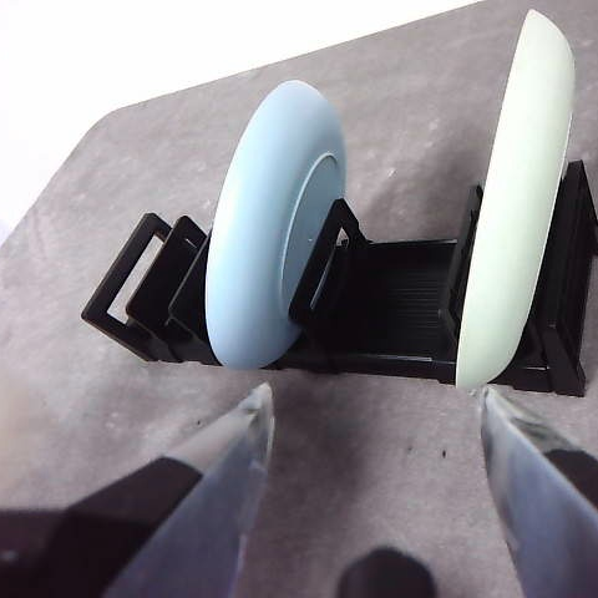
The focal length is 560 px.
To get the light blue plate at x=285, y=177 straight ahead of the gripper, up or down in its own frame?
up

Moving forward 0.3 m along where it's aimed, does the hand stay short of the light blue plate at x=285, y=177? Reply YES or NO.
NO

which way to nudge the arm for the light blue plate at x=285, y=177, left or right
left

